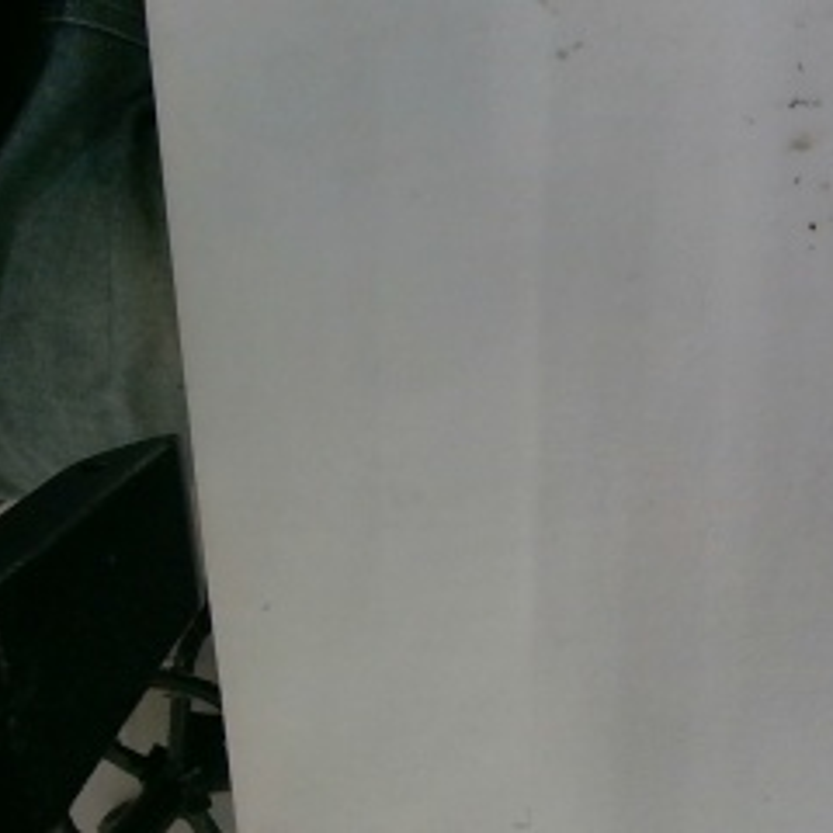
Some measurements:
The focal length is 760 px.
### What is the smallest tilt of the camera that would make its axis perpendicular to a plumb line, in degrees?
75

